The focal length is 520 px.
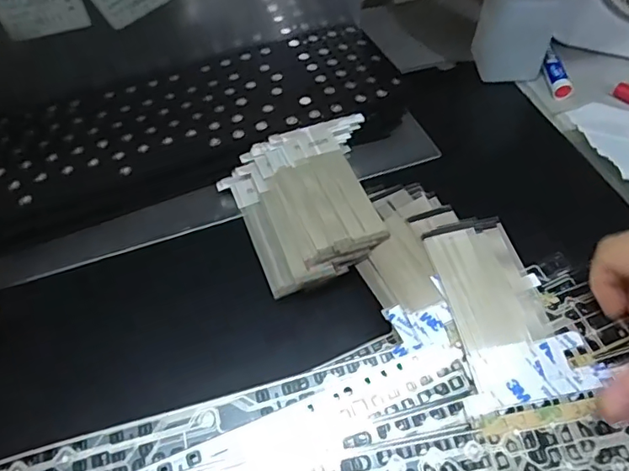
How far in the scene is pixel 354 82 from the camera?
43.8 centimetres

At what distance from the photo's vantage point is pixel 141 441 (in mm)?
268

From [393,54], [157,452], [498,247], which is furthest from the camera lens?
[393,54]

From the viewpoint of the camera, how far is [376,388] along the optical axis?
27.1 centimetres

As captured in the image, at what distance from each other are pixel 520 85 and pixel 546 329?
0.932 ft

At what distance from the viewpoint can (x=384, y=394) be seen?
270 millimetres

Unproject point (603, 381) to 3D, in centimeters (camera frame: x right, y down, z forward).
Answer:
(14.9, 7.5, 26.8)

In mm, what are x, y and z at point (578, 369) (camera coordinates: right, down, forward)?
(139, 71, 273)

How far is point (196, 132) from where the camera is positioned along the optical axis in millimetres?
409

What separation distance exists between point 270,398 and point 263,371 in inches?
1.23

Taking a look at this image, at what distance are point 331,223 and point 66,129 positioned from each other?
0.784ft

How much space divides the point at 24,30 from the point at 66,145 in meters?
0.091

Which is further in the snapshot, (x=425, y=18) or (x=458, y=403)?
(x=425, y=18)

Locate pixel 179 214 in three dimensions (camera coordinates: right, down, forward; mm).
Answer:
(-103, -16, 398)

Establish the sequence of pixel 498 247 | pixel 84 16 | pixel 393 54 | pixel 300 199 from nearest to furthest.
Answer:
pixel 498 247 < pixel 300 199 < pixel 84 16 < pixel 393 54

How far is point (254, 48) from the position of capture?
479 millimetres

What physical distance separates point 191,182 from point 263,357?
0.151 metres

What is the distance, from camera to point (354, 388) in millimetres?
271

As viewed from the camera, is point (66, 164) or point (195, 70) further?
point (195, 70)

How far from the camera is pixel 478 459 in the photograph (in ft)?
0.815

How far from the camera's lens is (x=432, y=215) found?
0.344m

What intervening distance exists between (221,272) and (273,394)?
0.107m
